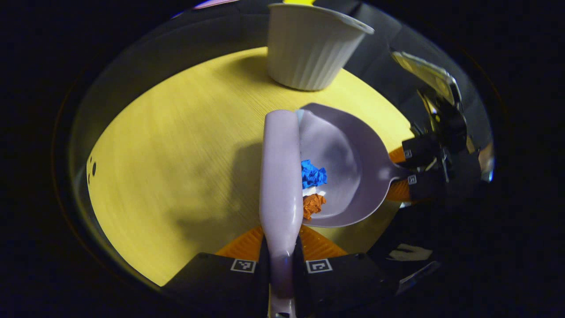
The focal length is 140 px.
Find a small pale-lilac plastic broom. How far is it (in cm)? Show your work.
Location: (280, 176)
Edges: (259, 213), (302, 214)
Apparent size = sqrt((302 - 259)^2 + (214 - 213)^2) = 43 px
Actual size ≈ 3.3 cm
Depth = focal length * actual size / apparent size = 140 * 3.3 / 43 = 10.7 cm
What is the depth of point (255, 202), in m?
0.204
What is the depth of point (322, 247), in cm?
9.0
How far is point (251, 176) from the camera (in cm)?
21.7
